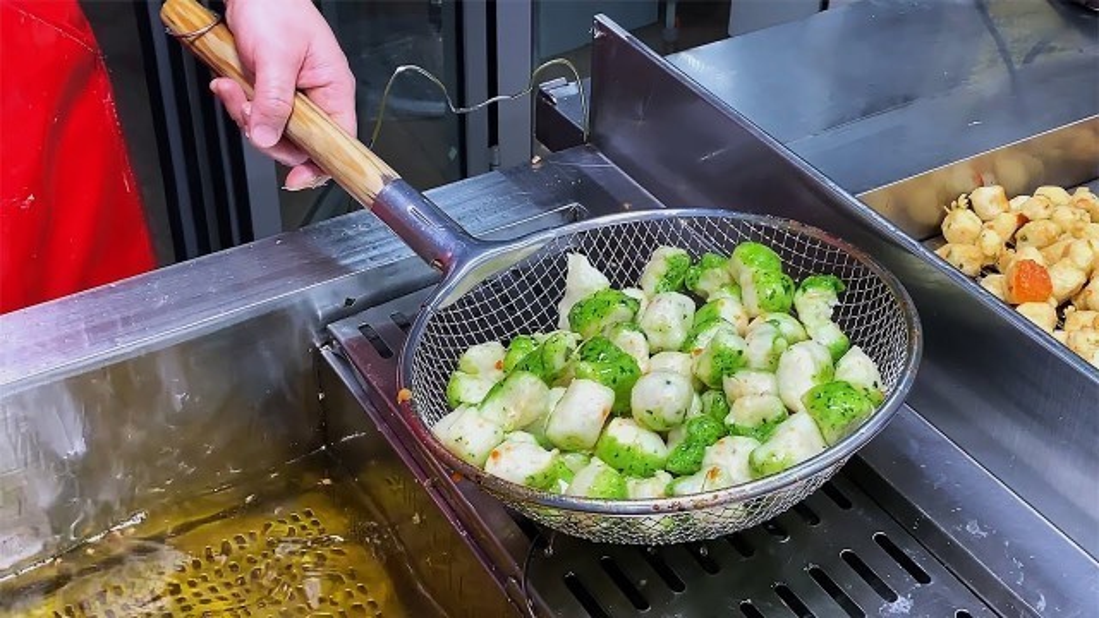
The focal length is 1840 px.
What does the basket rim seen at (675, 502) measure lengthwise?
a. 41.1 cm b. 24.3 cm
b. 24.3 cm
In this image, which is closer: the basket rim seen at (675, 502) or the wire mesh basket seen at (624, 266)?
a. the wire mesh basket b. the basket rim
b. the basket rim
